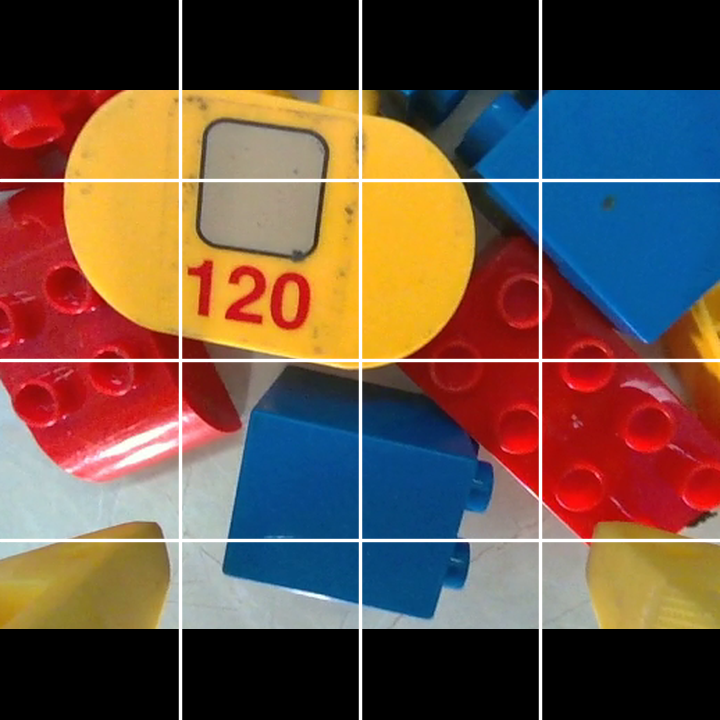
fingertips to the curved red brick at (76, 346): 7 cm
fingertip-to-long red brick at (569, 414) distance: 4 cm
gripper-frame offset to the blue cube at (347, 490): Left 1 cm, then up 1 cm, then forward 0 cm
